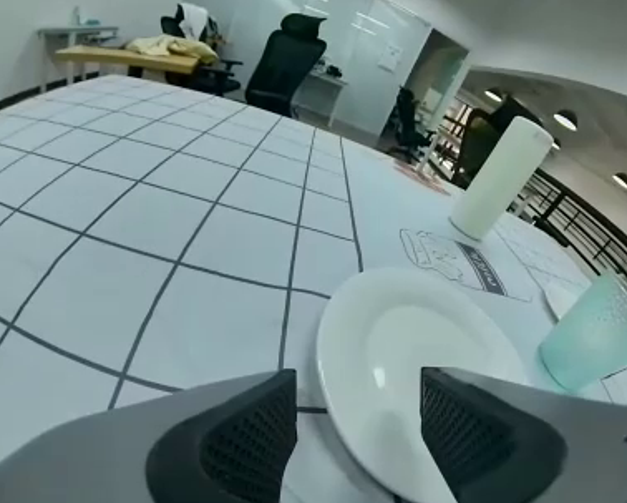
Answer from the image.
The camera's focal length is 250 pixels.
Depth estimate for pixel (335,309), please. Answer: About 142 millimeters
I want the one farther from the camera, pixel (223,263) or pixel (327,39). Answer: Pixel (327,39)
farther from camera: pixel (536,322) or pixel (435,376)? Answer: Pixel (536,322)
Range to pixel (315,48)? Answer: About 1313 millimeters
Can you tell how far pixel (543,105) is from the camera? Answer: About 3524 millimeters
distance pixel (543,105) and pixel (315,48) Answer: About 5690 millimeters
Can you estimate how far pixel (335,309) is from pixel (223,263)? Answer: About 75 millimeters
